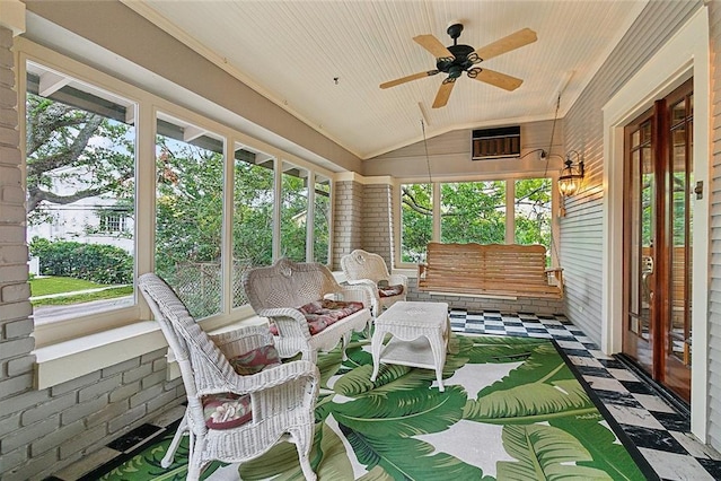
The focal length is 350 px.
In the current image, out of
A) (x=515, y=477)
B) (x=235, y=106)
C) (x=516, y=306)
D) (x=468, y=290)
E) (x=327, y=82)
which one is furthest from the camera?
(x=516, y=306)

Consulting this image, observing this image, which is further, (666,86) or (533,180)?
(533,180)

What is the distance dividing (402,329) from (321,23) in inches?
99.9

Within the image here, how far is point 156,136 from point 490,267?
4.29m

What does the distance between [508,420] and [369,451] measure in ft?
3.16

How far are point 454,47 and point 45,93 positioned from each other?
2.74 m

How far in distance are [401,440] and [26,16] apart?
2.95m

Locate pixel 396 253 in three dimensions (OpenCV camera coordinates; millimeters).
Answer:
(663, 239, 6407)

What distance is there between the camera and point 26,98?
73.5 inches

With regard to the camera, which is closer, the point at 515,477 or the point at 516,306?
the point at 515,477

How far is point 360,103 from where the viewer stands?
435 centimetres

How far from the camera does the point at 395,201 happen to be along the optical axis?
21.1 ft

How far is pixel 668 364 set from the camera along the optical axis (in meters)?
2.62

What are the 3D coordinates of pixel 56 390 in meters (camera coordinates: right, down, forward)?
(-1.56, 0.77, 1.79)

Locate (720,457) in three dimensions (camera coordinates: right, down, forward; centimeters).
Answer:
(192, 116, 186)

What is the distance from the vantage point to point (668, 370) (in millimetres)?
2621

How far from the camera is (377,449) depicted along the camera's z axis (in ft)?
6.37

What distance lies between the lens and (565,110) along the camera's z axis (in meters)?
5.18

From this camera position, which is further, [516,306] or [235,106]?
[516,306]

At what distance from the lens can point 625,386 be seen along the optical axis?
2777 millimetres

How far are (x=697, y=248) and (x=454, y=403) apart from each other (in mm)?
1781

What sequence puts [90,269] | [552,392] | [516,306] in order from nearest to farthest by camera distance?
[90,269] → [552,392] → [516,306]

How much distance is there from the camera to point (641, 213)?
10.2 feet
